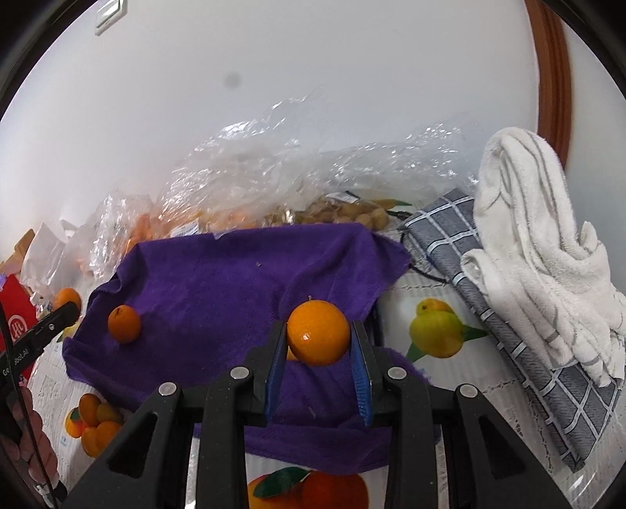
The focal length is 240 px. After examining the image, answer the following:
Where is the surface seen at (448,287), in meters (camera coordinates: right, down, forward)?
(0.133, 0.022, 0.221)

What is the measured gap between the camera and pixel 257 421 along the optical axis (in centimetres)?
6.3

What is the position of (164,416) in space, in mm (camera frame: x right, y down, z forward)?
(-45, 44, 50)

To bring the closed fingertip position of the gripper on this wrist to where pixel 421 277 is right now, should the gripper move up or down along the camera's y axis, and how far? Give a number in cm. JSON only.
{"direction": "up", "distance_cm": 2.5}

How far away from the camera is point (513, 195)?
164 millimetres

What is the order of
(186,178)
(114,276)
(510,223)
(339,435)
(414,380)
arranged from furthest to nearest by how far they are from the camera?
(186,178) → (114,276) → (510,223) → (339,435) → (414,380)

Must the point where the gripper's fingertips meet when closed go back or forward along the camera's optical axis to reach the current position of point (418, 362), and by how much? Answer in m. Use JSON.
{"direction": "forward", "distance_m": 0.038}

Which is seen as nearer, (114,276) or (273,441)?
(273,441)

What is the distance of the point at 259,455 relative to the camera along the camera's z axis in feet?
0.40

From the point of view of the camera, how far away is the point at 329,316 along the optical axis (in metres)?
0.11

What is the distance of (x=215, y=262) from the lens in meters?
0.28

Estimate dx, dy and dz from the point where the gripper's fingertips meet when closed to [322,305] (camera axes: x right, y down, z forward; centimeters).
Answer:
(0.1, -1.8, -1.5)

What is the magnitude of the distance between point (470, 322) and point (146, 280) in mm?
389

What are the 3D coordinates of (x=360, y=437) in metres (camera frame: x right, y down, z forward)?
(0.022, 0.091, 0.103)

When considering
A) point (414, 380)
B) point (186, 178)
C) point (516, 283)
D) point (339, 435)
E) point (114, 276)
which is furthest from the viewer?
point (186, 178)

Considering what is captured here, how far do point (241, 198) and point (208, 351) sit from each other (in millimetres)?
195

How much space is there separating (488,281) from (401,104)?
0.28 meters

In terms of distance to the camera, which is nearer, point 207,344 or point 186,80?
point 207,344

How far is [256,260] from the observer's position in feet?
0.89

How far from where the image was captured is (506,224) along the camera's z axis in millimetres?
196

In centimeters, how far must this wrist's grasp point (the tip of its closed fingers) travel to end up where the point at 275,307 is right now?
9.7

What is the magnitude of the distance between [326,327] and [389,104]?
1.093 feet

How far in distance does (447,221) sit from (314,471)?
26.0 centimetres

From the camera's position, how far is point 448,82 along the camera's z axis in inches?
9.71

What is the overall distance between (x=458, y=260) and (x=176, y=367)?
27.9 centimetres

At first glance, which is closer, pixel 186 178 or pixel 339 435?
pixel 339 435

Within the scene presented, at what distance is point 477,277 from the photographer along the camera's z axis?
6.86 inches
